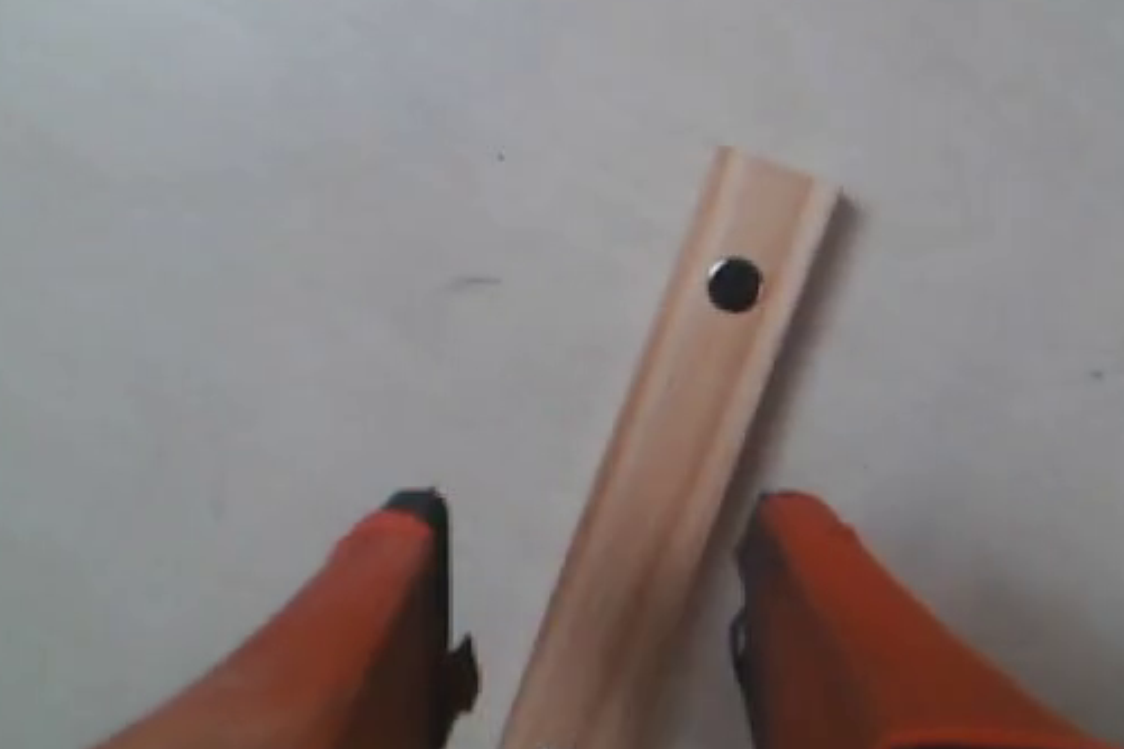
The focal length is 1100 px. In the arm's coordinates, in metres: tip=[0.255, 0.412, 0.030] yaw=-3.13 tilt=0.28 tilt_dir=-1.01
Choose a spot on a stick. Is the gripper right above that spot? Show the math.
Stick: at (685, 438)
Going straight down, the gripper lands at: (633, 492)
Gap right in the picture ~ 0.007 m
Gap up in the picture ~ 0.008 m
Picture right, in the arm's axes = (cos(yaw), sin(yaw)) = (cos(-3.13), sin(-3.13)) = (-1.000, -0.012)
Picture up, in the arm's axes = (-sin(yaw), cos(yaw)) = (0.012, -1.000)
Move = gap right * picture right + gap up * picture up = 0.007 * (-1.000, -0.012) + 0.008 * (0.012, -1.000) = (-0.007, -0.008) m
New position = tip + move = (0.255, 0.412) + (-0.007, -0.008) = (0.248, 0.404) m
Distance to move = sqrt((-0.007)**2 + (-0.008)**2) = 0.011 m
Lined up (within 0.02 m)? 0.011 < 0.02, so yes
